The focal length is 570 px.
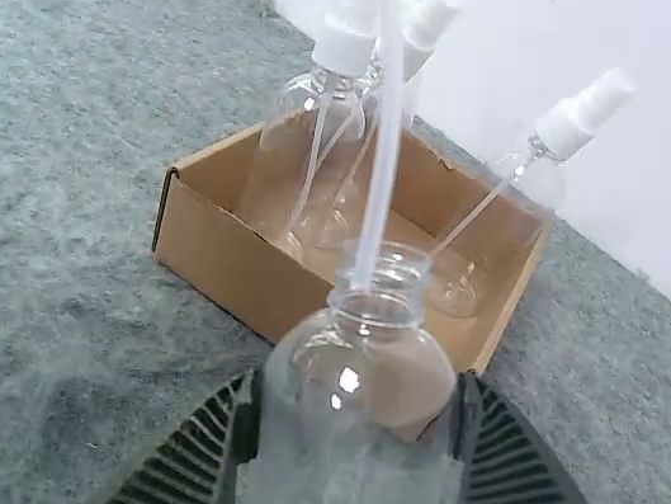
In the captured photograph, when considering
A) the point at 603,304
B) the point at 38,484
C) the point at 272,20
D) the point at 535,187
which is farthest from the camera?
the point at 272,20

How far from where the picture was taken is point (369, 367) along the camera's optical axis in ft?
0.396

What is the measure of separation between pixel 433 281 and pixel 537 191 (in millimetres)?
80

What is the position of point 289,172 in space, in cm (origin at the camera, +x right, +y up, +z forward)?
(-2.1, 3.7, 26.5)

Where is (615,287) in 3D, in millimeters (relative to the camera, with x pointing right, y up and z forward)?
(202, -26, 408)

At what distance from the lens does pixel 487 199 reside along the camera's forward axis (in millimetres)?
298

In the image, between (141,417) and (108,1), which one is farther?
(108,1)

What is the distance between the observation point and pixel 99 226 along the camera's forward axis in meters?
0.277

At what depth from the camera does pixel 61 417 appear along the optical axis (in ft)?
0.679

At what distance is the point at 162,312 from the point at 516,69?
1.086 feet

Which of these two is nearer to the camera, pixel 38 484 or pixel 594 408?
pixel 38 484

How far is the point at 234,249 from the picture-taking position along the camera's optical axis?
9.80 inches

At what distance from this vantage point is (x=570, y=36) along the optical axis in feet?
1.363

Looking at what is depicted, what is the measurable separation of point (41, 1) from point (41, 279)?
0.255m

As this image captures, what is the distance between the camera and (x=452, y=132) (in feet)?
1.596

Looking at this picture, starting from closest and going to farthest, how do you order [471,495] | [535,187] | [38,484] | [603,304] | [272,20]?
[471,495] → [38,484] → [535,187] → [603,304] → [272,20]

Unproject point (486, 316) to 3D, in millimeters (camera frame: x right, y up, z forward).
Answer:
(76, -33, 285)

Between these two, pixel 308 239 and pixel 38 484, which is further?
pixel 308 239

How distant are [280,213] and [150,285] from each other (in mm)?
71

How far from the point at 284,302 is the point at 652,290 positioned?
31.2 centimetres

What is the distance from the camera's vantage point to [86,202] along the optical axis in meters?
0.285

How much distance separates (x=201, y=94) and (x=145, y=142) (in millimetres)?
74

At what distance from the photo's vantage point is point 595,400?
31.1 centimetres
